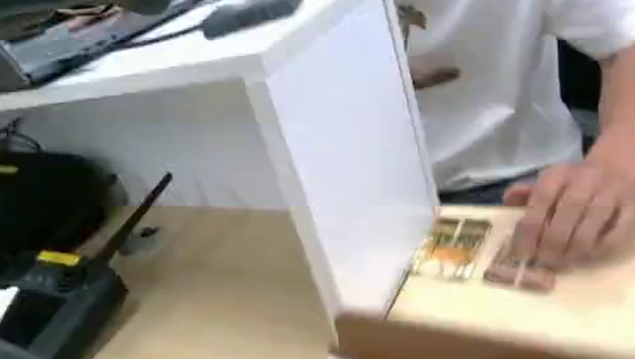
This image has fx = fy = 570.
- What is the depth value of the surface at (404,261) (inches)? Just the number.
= 20.3
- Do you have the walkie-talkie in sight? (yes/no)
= Yes
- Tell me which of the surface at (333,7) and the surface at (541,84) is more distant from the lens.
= surface at (541,84)
